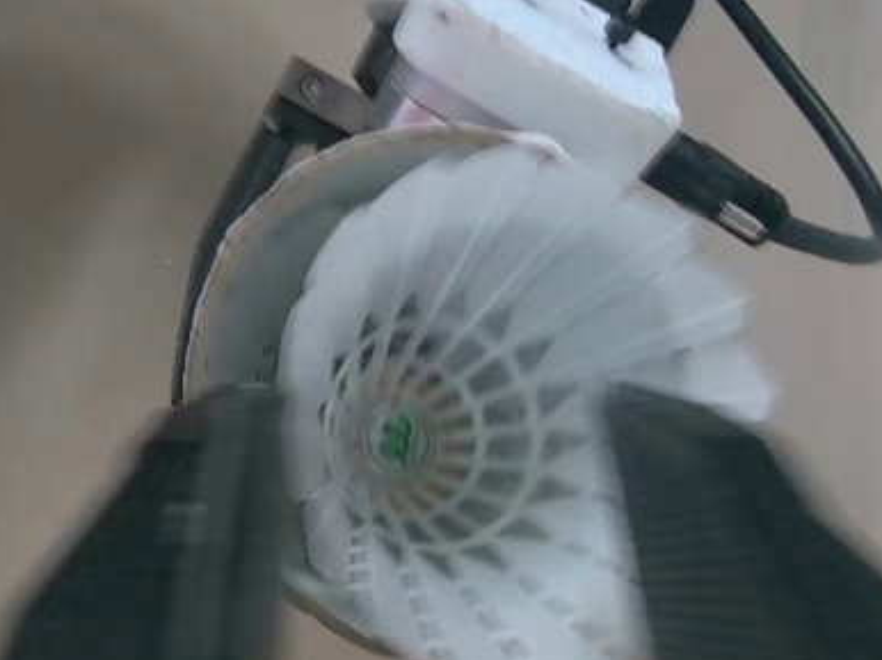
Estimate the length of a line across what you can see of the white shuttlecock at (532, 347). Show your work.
Real size ≈ 6.5 cm
Edge pixels: (373, 635), (619, 192)
Size in pixels = √((619 − 373)² + (635 − 192)²) = 507 px
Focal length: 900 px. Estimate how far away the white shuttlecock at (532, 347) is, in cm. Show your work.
Depth = focal length × real size ÷ size in pixels = 900 × 6.5 ÷ 507 = 11.5 cm
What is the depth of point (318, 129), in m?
0.193
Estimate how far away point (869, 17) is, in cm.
55.6
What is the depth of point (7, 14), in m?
0.290
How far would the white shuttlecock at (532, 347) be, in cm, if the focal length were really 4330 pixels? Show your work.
Depth = focal length × real size ÷ size in pixels = 4330 × 6.5 ÷ 507 = 55.5 cm
